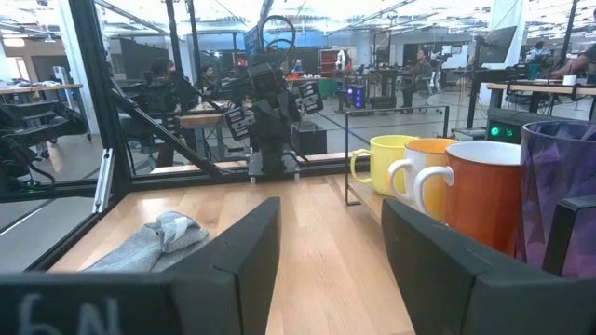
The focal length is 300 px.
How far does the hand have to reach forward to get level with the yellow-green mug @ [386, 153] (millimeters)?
362

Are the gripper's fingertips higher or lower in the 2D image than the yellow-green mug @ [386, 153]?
lower

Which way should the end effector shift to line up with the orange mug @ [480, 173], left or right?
right

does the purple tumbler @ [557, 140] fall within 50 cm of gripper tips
yes

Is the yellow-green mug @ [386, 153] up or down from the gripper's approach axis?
down

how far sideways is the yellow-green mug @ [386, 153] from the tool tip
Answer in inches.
right 5.2

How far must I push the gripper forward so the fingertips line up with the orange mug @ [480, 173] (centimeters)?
18.4

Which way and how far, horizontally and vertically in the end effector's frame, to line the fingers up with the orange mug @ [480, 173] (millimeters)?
right 175, down 55

